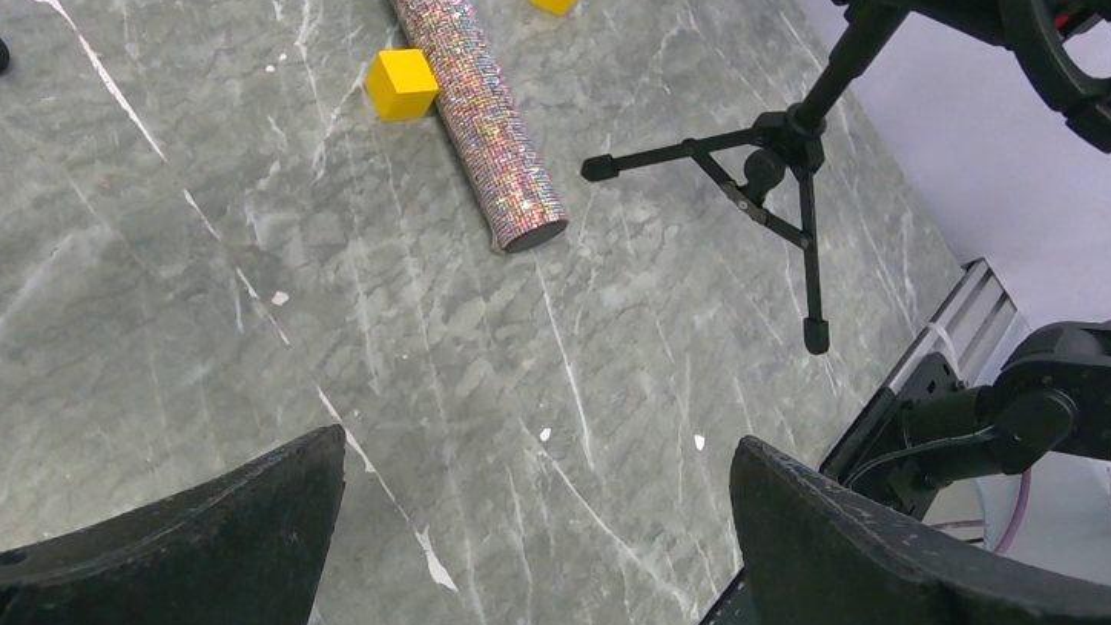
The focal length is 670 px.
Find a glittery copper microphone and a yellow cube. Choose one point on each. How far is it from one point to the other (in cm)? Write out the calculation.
Glittery copper microphone: at (522, 205), depth ≈ 33.8 cm
Yellow cube: at (399, 79), depth ≈ 33.2 cm
Offset in the image plane ≈ 8.8 cm
Depth offset = 33.8 − 33.2 = 0.6 cm
Straight-line distance = √(offset in the image plane² + depth offset²) = √(8.8² + 0.6²) = 8.8 cm
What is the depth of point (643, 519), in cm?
36.2
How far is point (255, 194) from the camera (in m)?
0.302
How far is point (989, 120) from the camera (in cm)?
62.2
